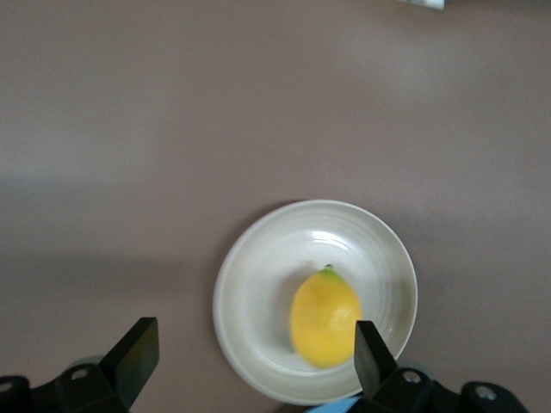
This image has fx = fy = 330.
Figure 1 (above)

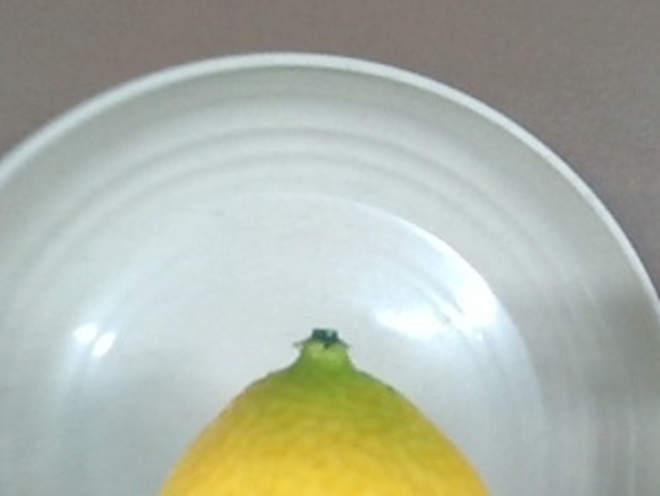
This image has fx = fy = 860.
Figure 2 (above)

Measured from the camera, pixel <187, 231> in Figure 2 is 8.4 inches away.
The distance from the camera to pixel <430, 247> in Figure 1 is 14.1 inches.
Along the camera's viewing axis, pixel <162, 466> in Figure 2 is 8.4 inches out.
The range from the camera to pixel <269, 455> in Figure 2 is 5.1 inches.
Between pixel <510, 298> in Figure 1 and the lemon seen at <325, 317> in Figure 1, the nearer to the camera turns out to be the lemon seen at <325, 317> in Figure 1.
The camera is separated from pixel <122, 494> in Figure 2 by 8.3 inches.
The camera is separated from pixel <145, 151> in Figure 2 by 8.2 inches.
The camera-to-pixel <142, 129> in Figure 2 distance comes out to 8.1 inches.
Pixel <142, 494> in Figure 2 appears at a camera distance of 8.3 inches.
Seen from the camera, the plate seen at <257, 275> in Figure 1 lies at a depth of 12.6 inches.
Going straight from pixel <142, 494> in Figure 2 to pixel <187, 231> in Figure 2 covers 2.6 inches.
